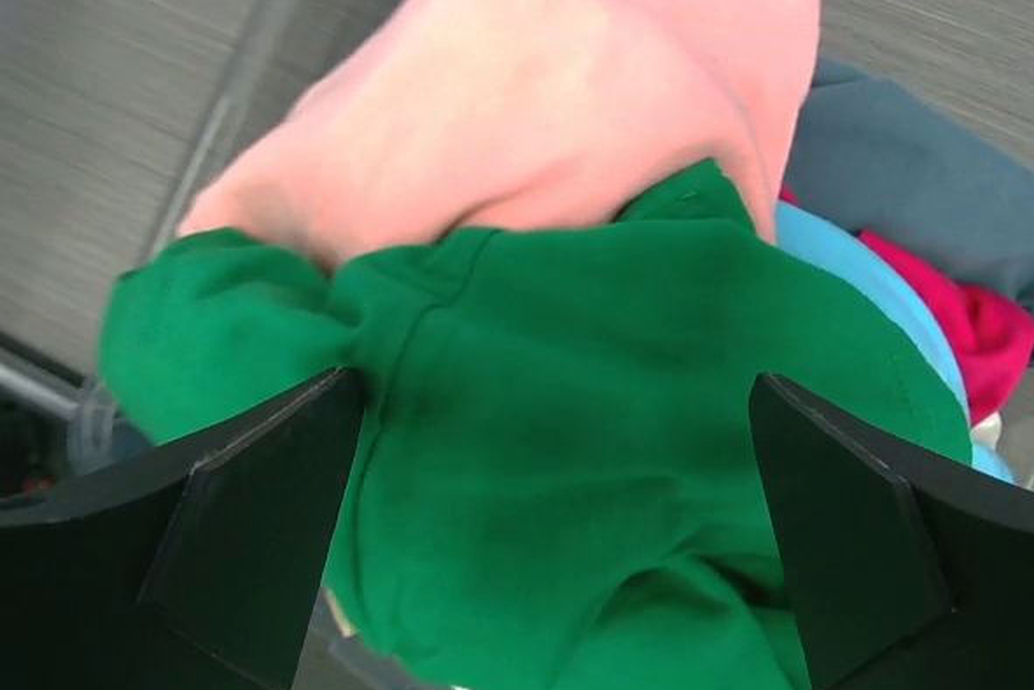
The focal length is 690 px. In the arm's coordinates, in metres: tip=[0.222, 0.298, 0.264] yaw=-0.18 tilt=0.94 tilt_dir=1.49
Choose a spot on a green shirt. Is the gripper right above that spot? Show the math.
Green shirt: pixel (595, 412)
Going straight down, the gripper lands at: (561, 383)
Error right in the picture ≈ 0.008 m
Error up in the picture ≈ -0.008 m
Picture right, in the arm's axes = (cos(yaw), sin(yaw)) = (cos(-0.18), sin(-0.18)) = (0.984, -0.179)
Picture up, in the arm's axes = (-sin(yaw), cos(yaw)) = (0.179, 0.984)
Move = error right · picture right + error up · picture up = 0.008 · (0.984, -0.179) + (-0.008) · (0.179, 0.984) = (0.006, -0.009) m
Target = tip + move = (0.222, 0.298) + (0.006, -0.009) = (0.228, 0.289) m
Length of the move = √(0.006² + (-0.009)²) = 0.011 m
Lined up (within 0.02 m)? 0.011 < 0.02, so yes
